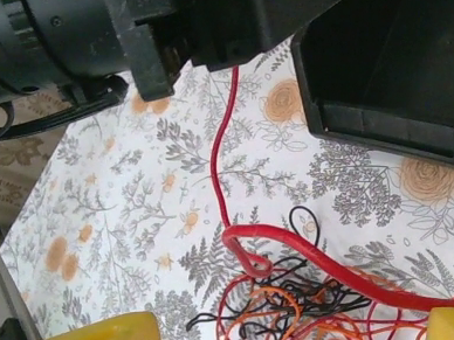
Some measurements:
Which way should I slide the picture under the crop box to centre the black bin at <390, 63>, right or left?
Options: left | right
left
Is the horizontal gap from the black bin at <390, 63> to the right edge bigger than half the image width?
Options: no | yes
no
